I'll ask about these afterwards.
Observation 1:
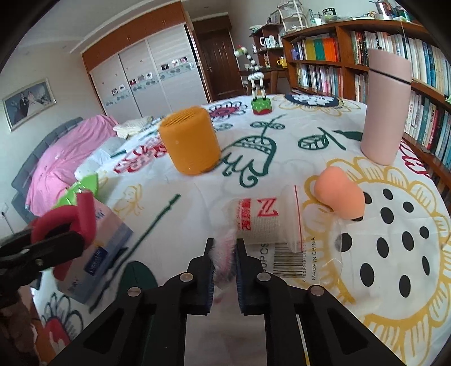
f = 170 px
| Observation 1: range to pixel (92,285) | 6 inches |
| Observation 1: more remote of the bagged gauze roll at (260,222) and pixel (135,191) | Pixel (135,191) |
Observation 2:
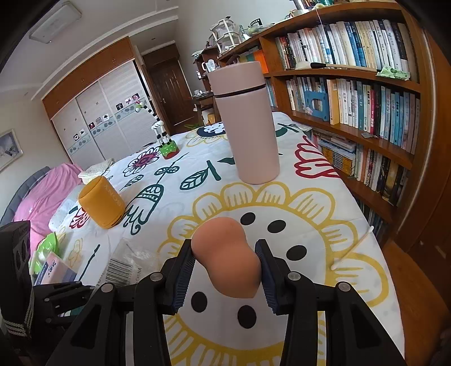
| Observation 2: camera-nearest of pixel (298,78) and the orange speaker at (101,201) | The orange speaker at (101,201) |
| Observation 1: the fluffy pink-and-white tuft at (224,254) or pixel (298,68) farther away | Pixel (298,68) |
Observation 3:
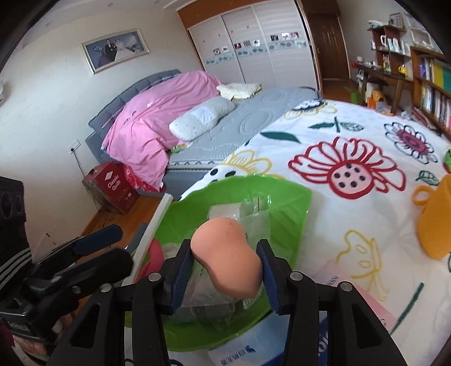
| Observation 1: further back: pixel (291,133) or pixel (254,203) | Pixel (291,133) |
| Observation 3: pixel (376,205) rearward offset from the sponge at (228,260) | 3 inches |
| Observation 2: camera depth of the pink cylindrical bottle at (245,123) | 7 inches |
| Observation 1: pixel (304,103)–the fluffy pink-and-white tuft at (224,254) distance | 16 inches |
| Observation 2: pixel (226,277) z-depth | 4 inches |
